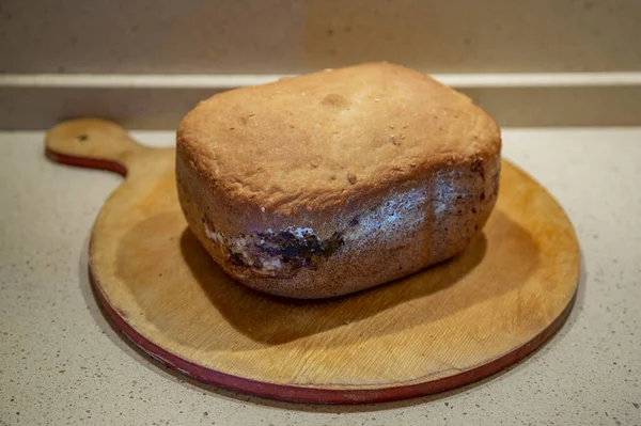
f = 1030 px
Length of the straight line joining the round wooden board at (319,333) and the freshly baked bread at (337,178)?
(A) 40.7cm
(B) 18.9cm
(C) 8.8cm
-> C
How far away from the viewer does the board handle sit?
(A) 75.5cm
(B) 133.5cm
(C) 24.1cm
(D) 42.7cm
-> A
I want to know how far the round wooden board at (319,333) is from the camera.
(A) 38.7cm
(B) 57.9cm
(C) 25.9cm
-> B
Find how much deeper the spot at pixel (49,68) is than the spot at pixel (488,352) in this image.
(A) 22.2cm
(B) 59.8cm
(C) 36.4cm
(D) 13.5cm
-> A
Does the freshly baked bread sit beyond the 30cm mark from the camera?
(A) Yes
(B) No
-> A
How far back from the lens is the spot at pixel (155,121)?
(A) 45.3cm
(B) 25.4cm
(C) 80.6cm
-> C
